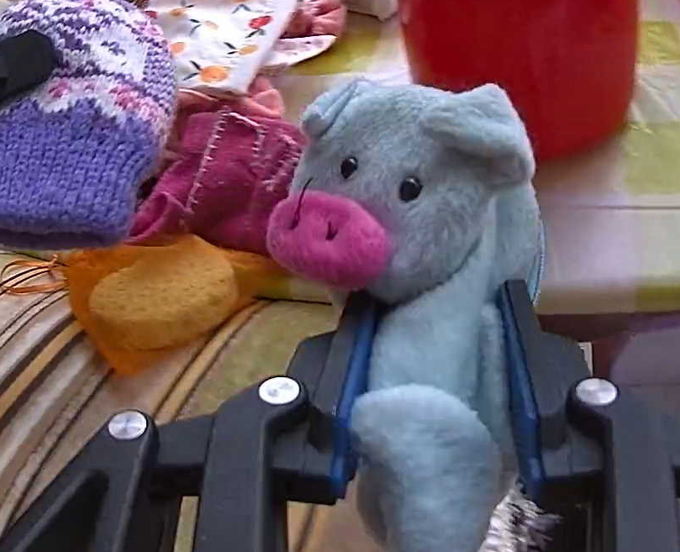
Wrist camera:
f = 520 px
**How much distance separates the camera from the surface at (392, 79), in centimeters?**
About 33.1 centimetres.

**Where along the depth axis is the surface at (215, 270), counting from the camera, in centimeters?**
Around 25.3 centimetres.

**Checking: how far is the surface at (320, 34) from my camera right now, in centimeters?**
Roughly 35.3 centimetres from the viewpoint.

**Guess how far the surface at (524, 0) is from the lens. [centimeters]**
17.9 centimetres.

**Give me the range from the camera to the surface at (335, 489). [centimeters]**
Roughly 7.7 centimetres.

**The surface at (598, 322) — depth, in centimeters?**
The camera is 22.4 centimetres from the surface at (598, 322).

